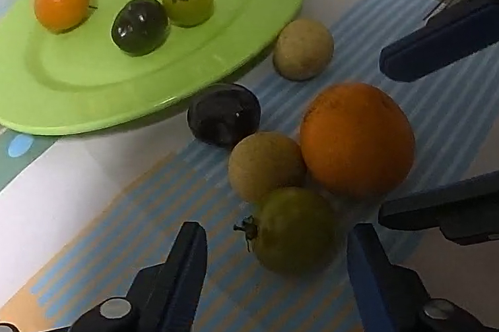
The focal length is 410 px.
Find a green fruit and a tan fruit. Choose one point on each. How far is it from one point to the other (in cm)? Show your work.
Green fruit: at (290, 231), depth ≈ 11.7 cm
Tan fruit: at (268, 160), depth ≈ 13.4 cm
Offset across the image ≈ 2.1 cm
Depth offset = 13.4 - 11.7 = 1.7 cm
Total distance = √(offset across the image² + depth offset²) = √(2.1² + 1.7²) = 2.7 cm
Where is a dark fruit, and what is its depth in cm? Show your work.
Position in the image: (224, 115)
Opposite edges: (193, 135), (254, 94)
Apparent size = √((254 - 193)² + (135 - 94)²) = 73 px
True size ≈ 2.9 cm
Distance from the camera = focal length · true size / apparent size = 410 · 2.9 / 73 = 16.3 cm
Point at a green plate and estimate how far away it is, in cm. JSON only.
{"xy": [41, 83], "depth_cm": 19.7}
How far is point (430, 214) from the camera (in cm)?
10.7
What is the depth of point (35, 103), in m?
0.18
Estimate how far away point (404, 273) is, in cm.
9.0
